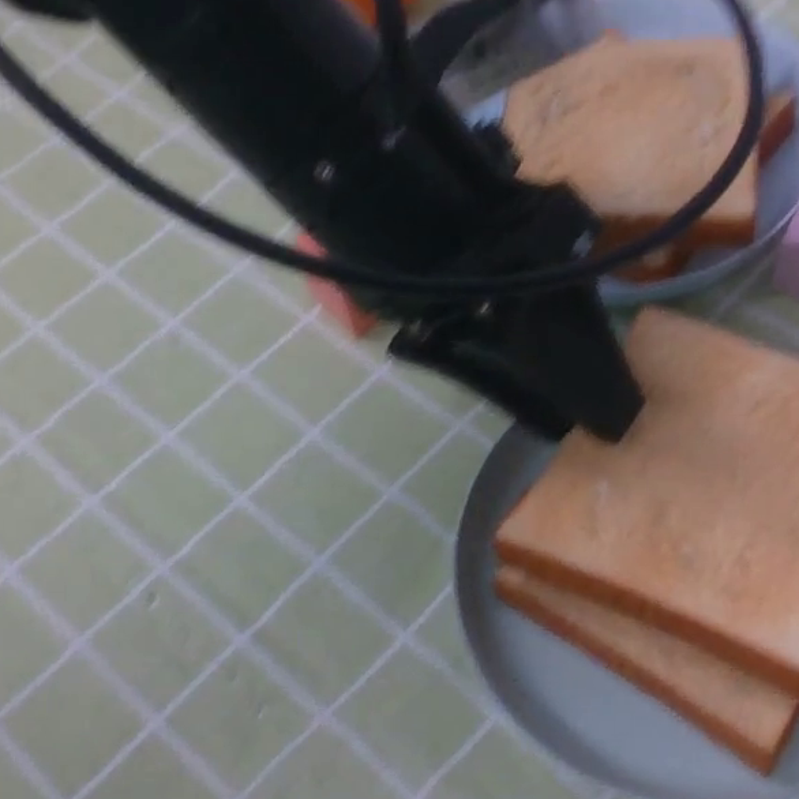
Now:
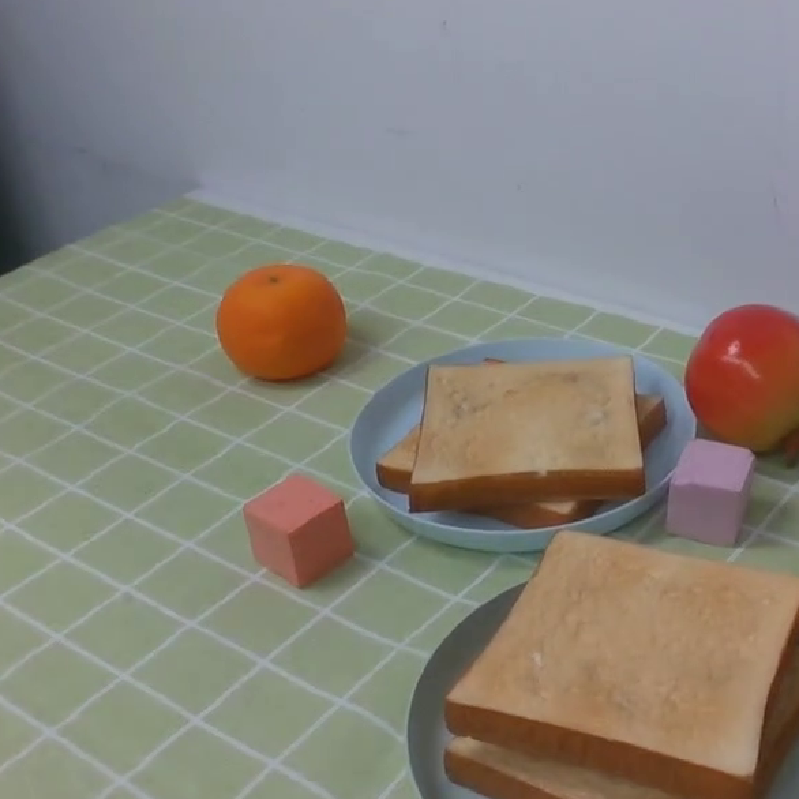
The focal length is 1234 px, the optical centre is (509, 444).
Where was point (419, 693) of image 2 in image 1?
[475, 492]
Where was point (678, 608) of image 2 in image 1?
[768, 433]
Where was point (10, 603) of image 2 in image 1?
[48, 333]
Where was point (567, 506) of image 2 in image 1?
[661, 258]
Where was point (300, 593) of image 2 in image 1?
[355, 344]
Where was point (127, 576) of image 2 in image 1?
[169, 307]
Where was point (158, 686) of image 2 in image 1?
[201, 452]
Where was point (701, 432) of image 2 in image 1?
out of view
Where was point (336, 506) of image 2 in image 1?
hidden
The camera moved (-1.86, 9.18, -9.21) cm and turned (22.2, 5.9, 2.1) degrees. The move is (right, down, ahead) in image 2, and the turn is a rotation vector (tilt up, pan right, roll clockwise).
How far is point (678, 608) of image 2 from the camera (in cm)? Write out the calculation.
In image 1: (768, 433)
Lens distortion: small
Without the rotation = (768, 433) rotated by (-22.2, -5.9, -2.1) degrees = (659, 923)
Shift in y = 923 - 608 = 315 px
Pixels from centre = 923 - 444 = 479 px
Depth = (focal length * move down - pixels from centre * move ahead) / shift = (1234 * 9.18 - 479 * (-9.21)) / 315 = (11328.12 - (-4411.59)) / 315 = 15739.71 / 315 = 50.0 cm
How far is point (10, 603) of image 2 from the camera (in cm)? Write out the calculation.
In image 1: (48, 333)
Lens distortion: small
Without the rotation = (48, 333) rotated by (-22.2, -5.9, -2.1) degrees = (-125, 851)
Shift in y = 851 - 603 = 248 px
Pixels from centre = 851 - 444 = 407 px
Depth = (focal length * move down - pixels from centre * move ahead) / shift = (1234 * 9.18 - 407 * (-9.21)) / 248 = (11328.12 - (-3748.47)) / 248 = 15076.59 / 248 = 60.8 cm
